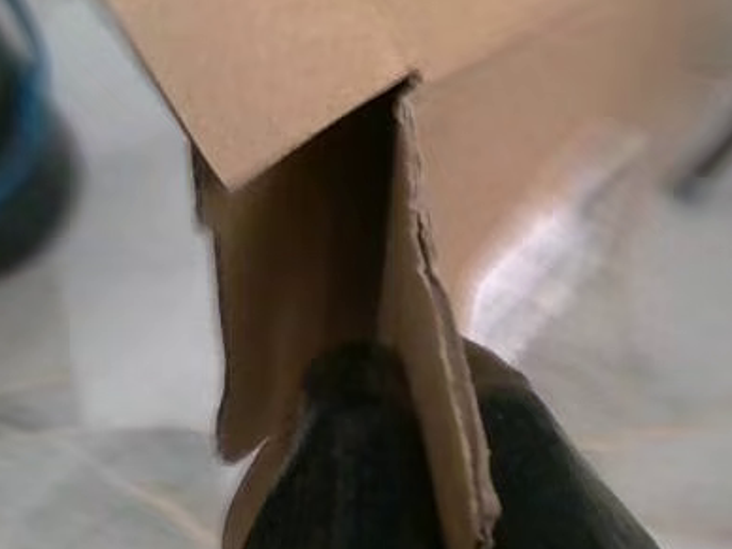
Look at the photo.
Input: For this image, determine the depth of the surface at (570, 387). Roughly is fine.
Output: 27 inches
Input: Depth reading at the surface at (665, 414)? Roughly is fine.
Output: 27 inches
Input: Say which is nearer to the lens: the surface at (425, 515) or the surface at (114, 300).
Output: the surface at (425, 515)
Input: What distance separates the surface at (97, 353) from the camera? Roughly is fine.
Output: 30 inches
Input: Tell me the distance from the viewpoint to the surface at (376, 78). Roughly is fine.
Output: 3 inches
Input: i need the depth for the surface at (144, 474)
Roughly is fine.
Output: 28 inches
